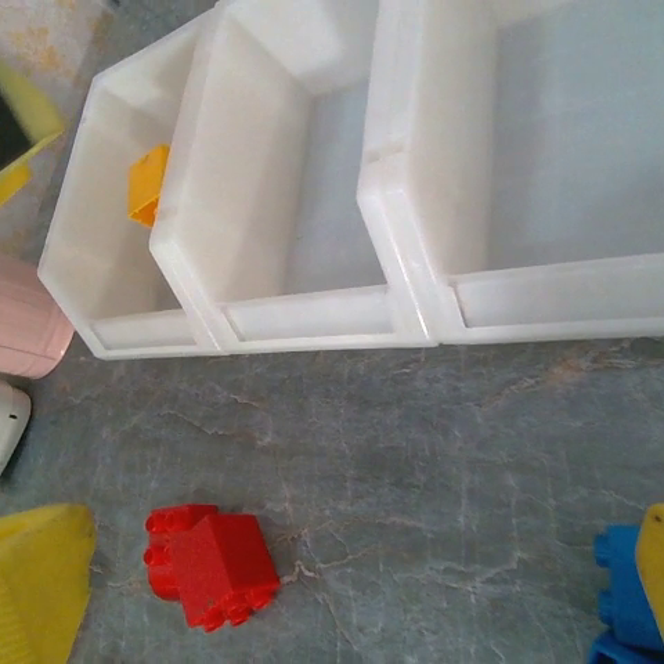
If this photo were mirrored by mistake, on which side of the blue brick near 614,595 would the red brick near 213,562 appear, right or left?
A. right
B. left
A

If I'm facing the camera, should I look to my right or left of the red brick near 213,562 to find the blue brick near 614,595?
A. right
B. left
B

